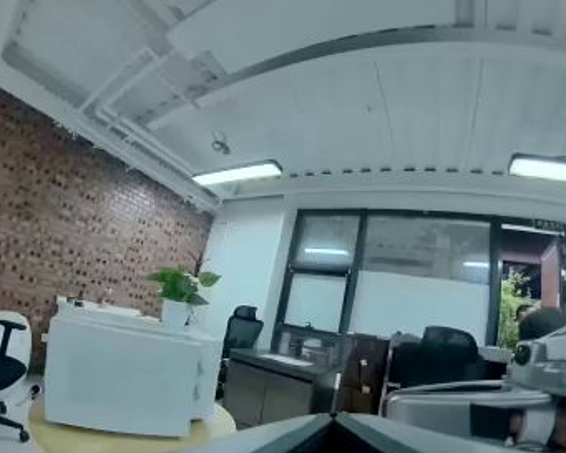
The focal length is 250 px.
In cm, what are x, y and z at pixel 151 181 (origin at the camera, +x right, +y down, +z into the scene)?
(-169.6, -62.7, 331.3)

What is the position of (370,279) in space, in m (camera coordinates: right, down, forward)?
(1.021, 0.598, 2.764)

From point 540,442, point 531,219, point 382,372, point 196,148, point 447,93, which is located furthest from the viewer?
point 196,148

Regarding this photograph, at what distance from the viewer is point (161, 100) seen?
2.620 metres

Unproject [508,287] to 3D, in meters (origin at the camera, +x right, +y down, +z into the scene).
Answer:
(2.434, 0.532, 1.985)

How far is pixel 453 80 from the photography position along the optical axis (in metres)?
1.553

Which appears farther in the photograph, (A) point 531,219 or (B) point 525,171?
(A) point 531,219

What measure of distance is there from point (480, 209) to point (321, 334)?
2.380 meters

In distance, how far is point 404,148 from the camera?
237.6 cm

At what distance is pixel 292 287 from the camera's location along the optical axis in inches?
127.48

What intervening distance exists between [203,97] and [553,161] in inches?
110.79

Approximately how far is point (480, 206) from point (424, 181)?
71.3cm

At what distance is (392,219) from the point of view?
2.951 meters

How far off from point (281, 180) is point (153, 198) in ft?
5.509

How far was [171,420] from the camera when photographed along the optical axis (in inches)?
19.99

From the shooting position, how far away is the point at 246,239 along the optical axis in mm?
3578

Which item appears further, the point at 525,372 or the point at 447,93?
the point at 447,93

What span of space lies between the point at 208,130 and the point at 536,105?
3076mm

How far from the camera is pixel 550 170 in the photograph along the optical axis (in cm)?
125.8

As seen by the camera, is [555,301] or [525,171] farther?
[555,301]

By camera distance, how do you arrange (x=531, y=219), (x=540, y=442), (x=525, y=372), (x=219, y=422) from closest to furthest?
(x=540, y=442) → (x=525, y=372) → (x=219, y=422) → (x=531, y=219)

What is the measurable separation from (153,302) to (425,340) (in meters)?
3.248

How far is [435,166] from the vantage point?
2.422 m
